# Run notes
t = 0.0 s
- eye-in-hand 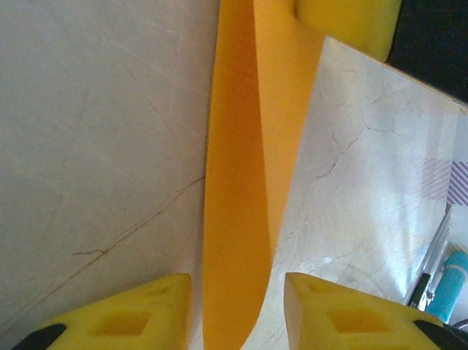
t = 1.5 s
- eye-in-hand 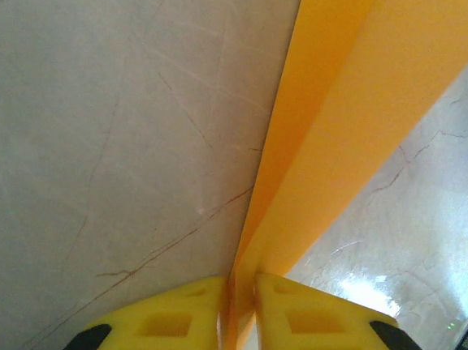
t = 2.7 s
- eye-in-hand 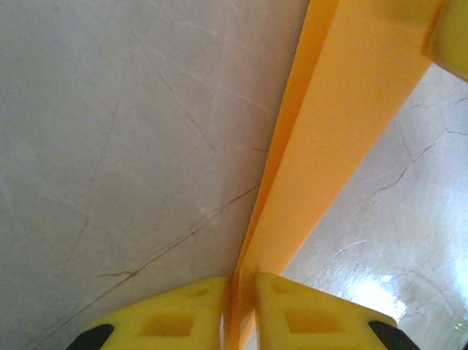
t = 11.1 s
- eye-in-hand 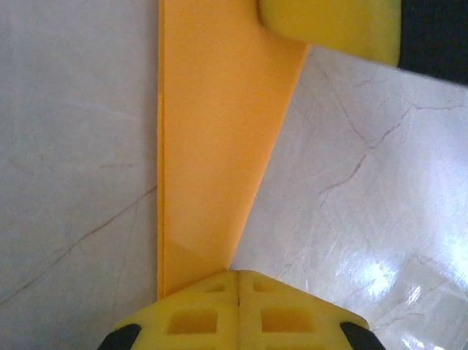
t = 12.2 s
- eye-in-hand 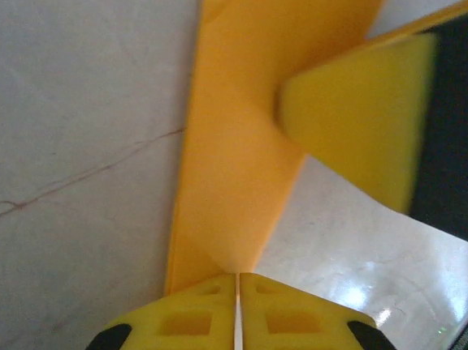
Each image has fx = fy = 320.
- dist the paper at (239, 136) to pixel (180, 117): 18 millimeters.
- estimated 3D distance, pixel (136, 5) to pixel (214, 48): 19 millimeters.
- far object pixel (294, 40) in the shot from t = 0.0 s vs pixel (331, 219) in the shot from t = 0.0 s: Pixel (331, 219) in the shot from t = 0.0 s.
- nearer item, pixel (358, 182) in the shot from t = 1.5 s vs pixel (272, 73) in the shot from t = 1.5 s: Pixel (272, 73) in the shot from t = 1.5 s.
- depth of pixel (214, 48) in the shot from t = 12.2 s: 73 millimeters.
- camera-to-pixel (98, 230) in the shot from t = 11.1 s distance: 68 millimeters.
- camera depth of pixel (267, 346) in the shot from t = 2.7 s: 62 millimeters.
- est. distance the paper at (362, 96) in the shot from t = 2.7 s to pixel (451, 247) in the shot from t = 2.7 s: 183 millimeters.
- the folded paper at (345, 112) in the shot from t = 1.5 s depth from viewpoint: 107 millimeters.
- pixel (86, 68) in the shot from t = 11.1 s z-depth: 60 millimeters.
